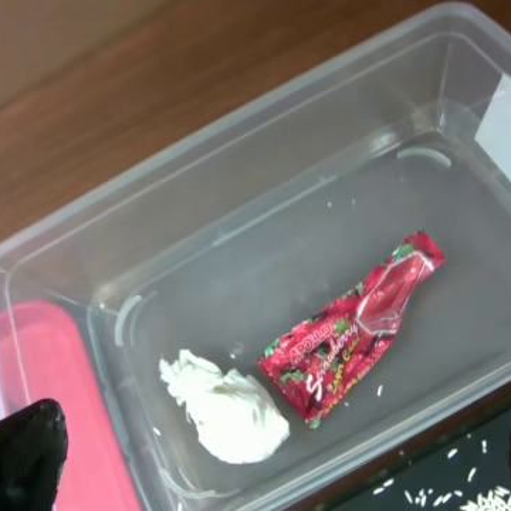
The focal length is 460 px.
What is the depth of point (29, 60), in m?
0.433
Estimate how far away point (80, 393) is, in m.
0.310
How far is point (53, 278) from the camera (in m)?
0.289
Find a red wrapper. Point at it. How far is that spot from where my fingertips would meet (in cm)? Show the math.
Where the fingertips would meet: pixel (284, 423), depth ≈ 9.5 cm
Red wrapper: pixel (320, 356), depth ≈ 28.7 cm
Ahead = object depth - fingertip depth = 28.7 - 9.5 = 19.2 cm
Right of the fingertips ≈ 2.2 cm
Down from the fingertips ≈ 2.9 cm
Distance = √(ahead² + right² + down²) = √(19.2² + 2.2² + 2.9²) = 19.5 cm
